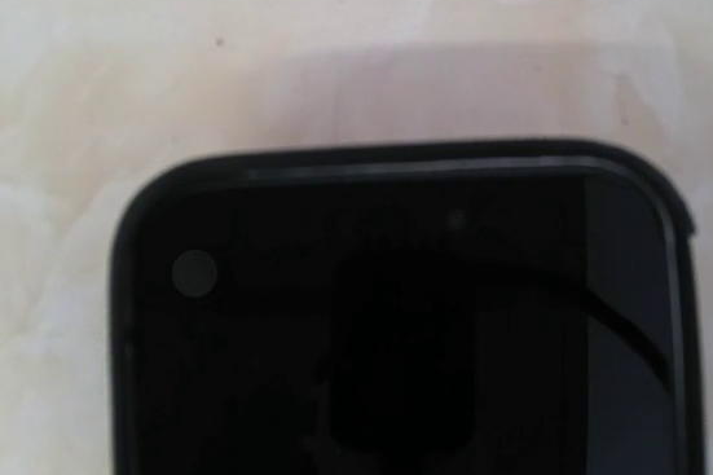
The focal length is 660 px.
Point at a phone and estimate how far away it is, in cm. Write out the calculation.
Pixel: (421, 339)
Edges: (111, 340), (698, 340)
Size in pixels = 698 - 111 = 587 px
Actual size ≈ 7.8 cm
Depth = focal length × actual size / size in pixels = 660 × 7.8 / 587 = 8.8 cm
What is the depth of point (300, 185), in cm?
8.5
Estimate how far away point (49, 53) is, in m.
0.12
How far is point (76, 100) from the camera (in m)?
0.11
